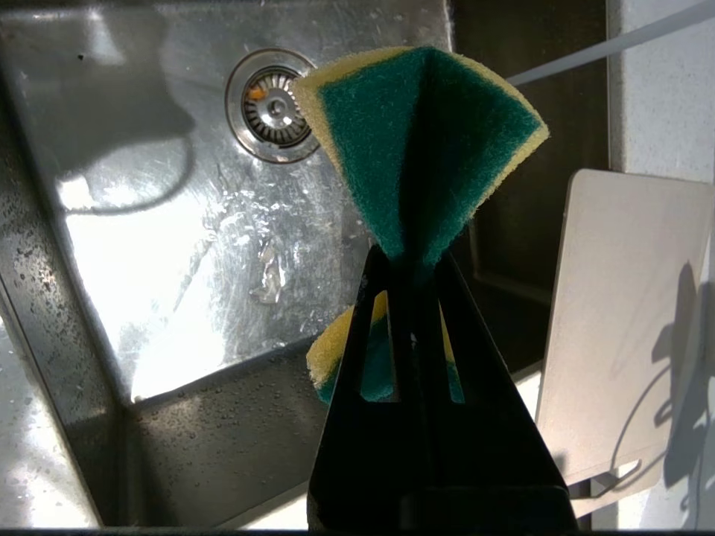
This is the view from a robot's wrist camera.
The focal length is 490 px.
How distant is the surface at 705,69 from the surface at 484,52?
Just about 22.8 cm.
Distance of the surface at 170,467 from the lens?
Approximately 41.0 cm.
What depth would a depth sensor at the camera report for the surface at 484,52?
Estimated at 55.8 cm.
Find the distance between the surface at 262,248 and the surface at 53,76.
Around 24.0 cm, point to point.
